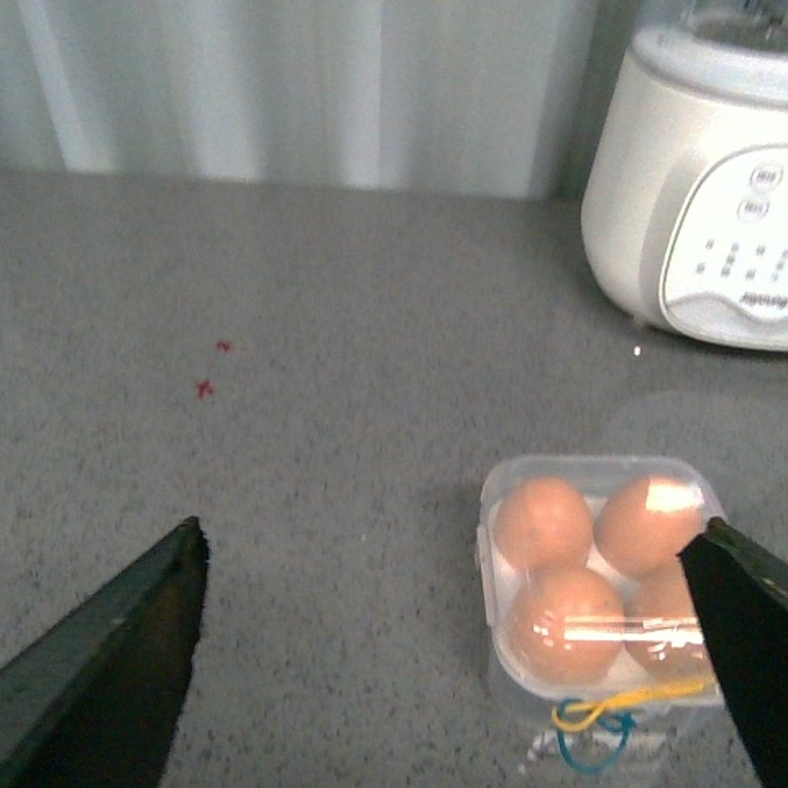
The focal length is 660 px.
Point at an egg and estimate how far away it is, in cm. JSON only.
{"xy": [563, 616], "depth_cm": 23.3}
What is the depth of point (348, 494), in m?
0.35
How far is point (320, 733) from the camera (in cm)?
25.3
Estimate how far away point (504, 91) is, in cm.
62.5
